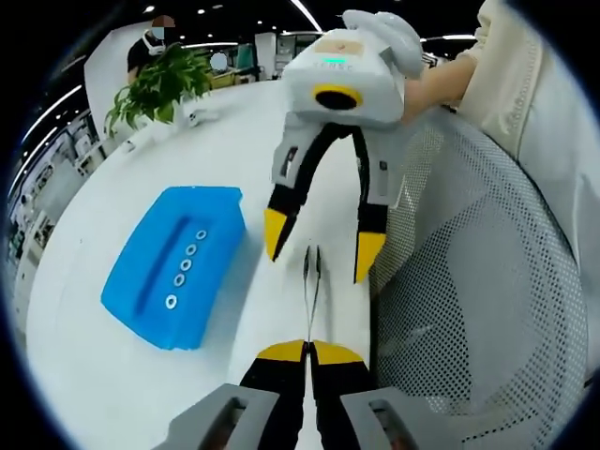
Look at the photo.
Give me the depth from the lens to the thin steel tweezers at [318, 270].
7.6 inches
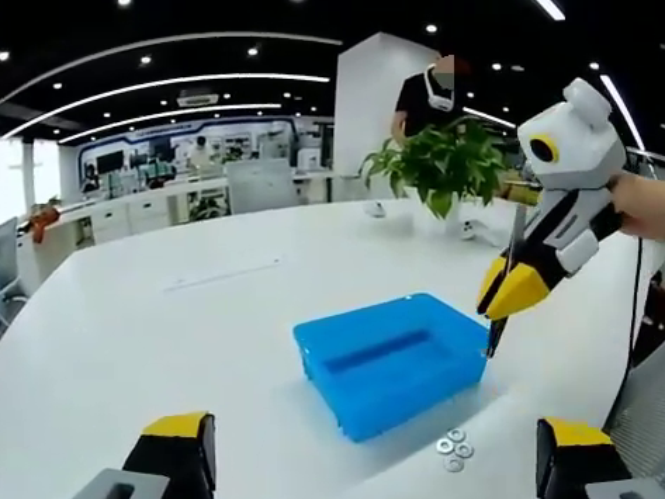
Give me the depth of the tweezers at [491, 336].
7.5 inches
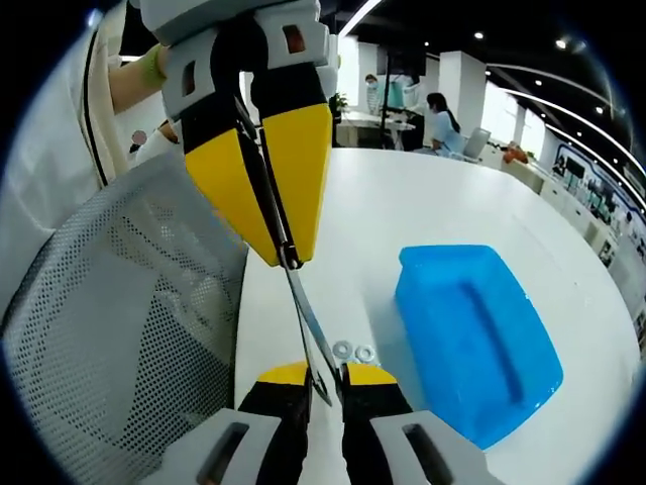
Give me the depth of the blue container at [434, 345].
4.8 inches
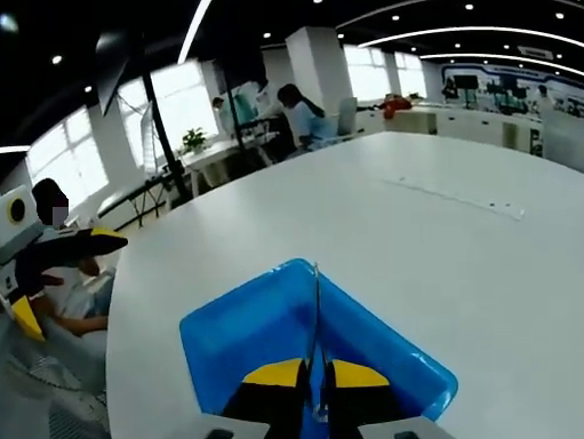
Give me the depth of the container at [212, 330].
7.1 inches
